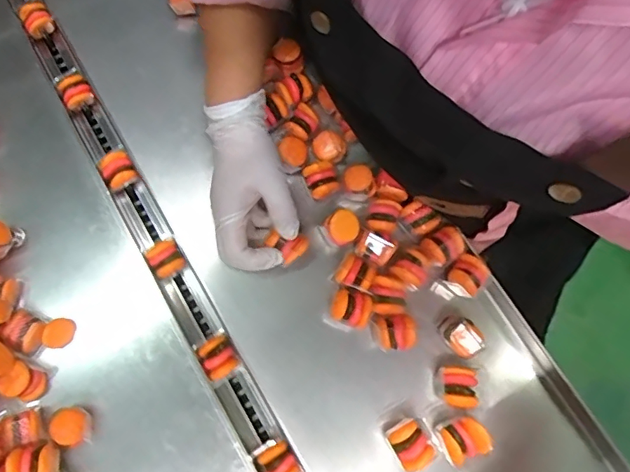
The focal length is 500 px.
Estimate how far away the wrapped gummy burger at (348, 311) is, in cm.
45.3
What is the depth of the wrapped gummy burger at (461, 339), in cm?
44.6
